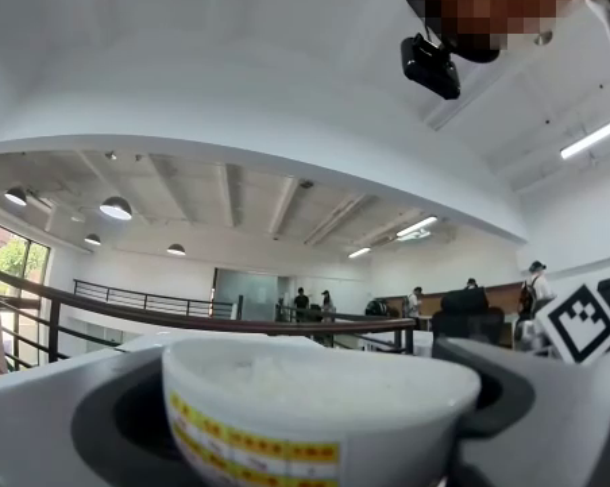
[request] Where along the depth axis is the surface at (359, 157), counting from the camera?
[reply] 1.703 meters.
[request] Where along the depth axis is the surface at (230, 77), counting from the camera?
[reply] 1.545 meters.
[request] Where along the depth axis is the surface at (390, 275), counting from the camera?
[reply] 5.520 meters.
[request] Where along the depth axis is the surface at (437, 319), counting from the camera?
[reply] 1.252 meters.
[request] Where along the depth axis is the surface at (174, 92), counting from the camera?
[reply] 1.358 meters.
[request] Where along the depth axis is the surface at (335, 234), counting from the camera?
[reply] 5.768 meters.
